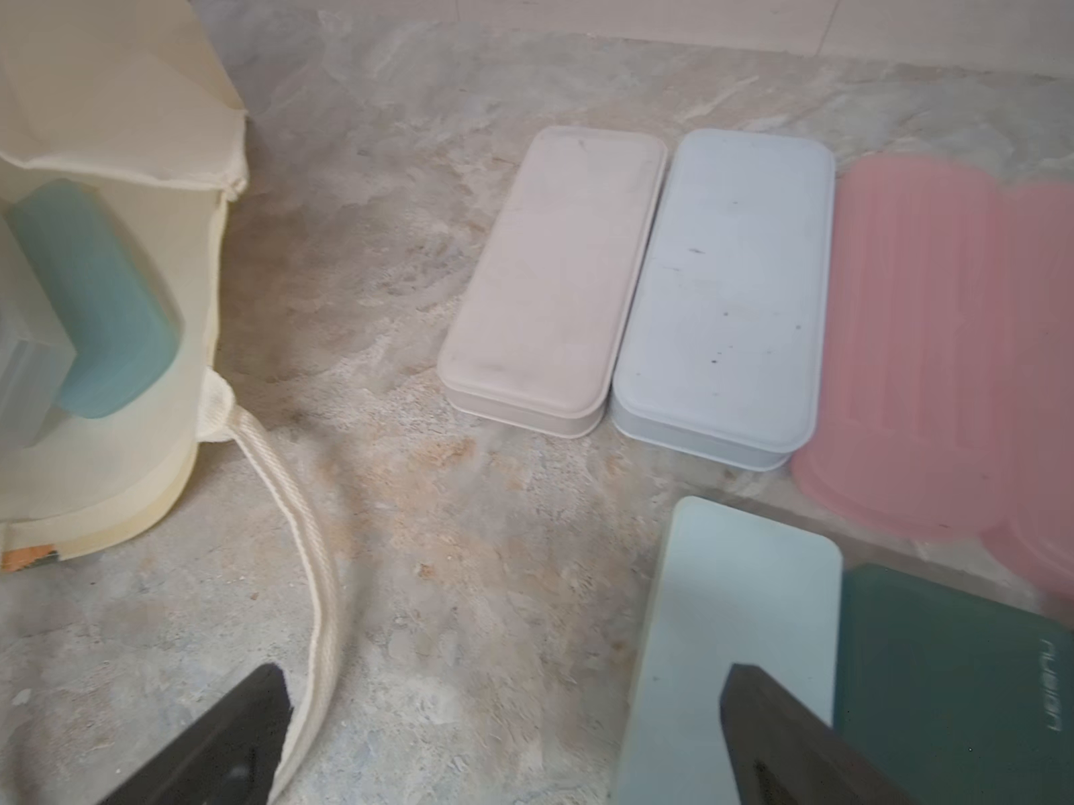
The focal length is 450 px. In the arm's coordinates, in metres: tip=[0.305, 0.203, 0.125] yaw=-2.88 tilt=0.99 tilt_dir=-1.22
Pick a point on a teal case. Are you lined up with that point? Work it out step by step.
Teal case: at (94, 300)
Going straight down, the gripper lands at: (542, 691)
Error right in the picture ~ -0.254 m
Error up in the picture ~ 0.184 m
Picture right, in the arm's axes = (cos(yaw), sin(yaw)) = (cos(-2.88), sin(-2.88)) = (-0.966, -0.259)
Picture up, in the arm's axes = (-sin(yaw), cos(yaw)) = (0.259, -0.966)
Move = error right * picture right + error up * picture up = -0.254 * (-0.966, -0.259) + 0.184 * (0.259, -0.966) = (0.293, -0.112) m
Target = tip + move = (0.305, 0.203) + (0.293, -0.112) = (0.598, 0.091) m
Length of the move = sqrt(0.293**2 + (-0.112)**2) = 0.314 m
Lined up (within 0.02 m)? 0.314 >= 0.02, so no
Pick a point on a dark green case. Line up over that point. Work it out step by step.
Dark green case: at (952, 682)
Going straight down, the gripper lands at: (542, 691)
Error right in the picture ~ 0.147 m
Error up in the picture ~ 0.003 m
Picture right, in the arm's axes = (cos(yaw), sin(yaw)) = (cos(-2.88), sin(-2.88)) = (-0.966, -0.259)
Picture up, in the arm's axes = (-sin(yaw), cos(yaw)) = (0.259, -0.966)
Move = error right * picture right + error up * picture up = 0.147 * (-0.966, -0.259) + 0.003 * (0.259, -0.966) = (-0.141, -0.041) m
Target = tip + move = (0.305, 0.203) + (-0.141, -0.041) = (0.164, 0.162) m
Length of the move = sqrt((-0.141)**2 + (-0.041)**2) = 0.147 m
Lined up already (within 0.02 m)? 0.147 >= 0.02, so no
